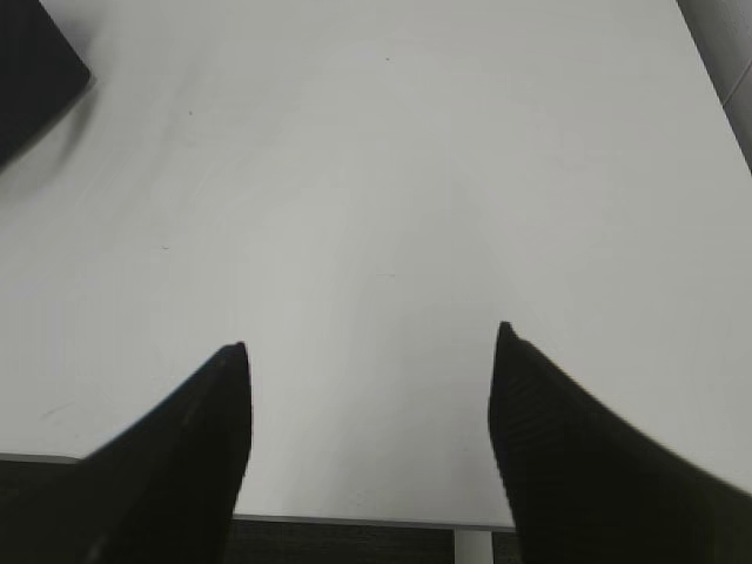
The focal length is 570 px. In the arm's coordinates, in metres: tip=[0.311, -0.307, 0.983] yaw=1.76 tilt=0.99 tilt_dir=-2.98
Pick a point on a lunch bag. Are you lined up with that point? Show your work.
Lunch bag: pixel (29, 76)
Where the gripper would land if it went straight down: (349, 531)
Offset right in the image ≈ -0.240 m
Offset up in the image ≈ 0.306 m
Image right, in the arm's axes = (cos(yaw), sin(yaw)) = (cos(1.76), sin(1.76)) = (-0.188, 0.982)
Image up, in the arm's axes = (-sin(yaw), cos(yaw)) = (-0.982, -0.188)
Move = offset right · image right + offset up · image up = -0.240 · (-0.188, 0.982) + 0.306 · (-0.982, -0.188) = (-0.255, -0.293) m
Goal = tip + move = (0.311, -0.307) + (-0.255, -0.293) = (0.056, -0.600) m
Length of the move = √((-0.255)² + (-0.293)²) = 0.388 m
Lined up (within 0.02 m)? 0.388 ≥ 0.02, so no
